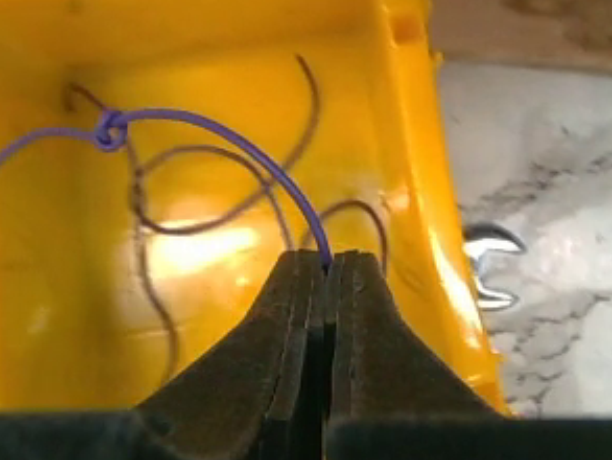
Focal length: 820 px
Which sits in front relative to the camera, pixel (107,295) or pixel (387,341)? Pixel (387,341)
Between pixel (166,21) and pixel (458,408), what's closest to the camera? Pixel (458,408)
What's the distance to pixel (450,354) from the camera position in centimetres? 18.9 centimeters
Please tell me the depth of pixel (230,297) as seen from the camera. [centimetres] 26.5 centimeters
What distance is pixel (189,216) from the camera at in centimetres? 26.6 centimeters
What's the as-the-crow-flies distance from pixel (107,295) to pixel (189,216) in centimetres? 3.5 centimeters
